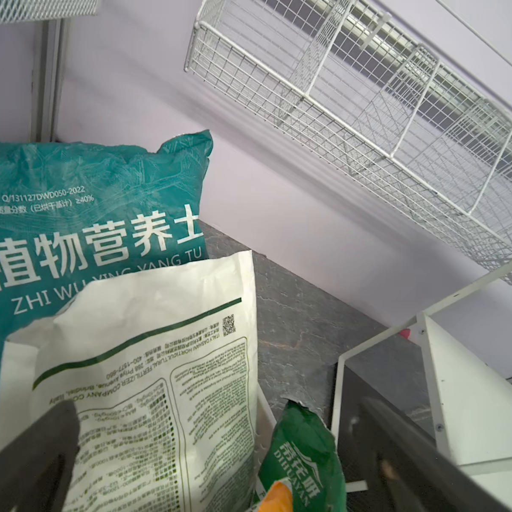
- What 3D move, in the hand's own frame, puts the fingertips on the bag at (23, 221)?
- 12.1 cm left, 2.2 cm up and 11.0 cm forward
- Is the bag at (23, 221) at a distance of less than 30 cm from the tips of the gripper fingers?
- Yes
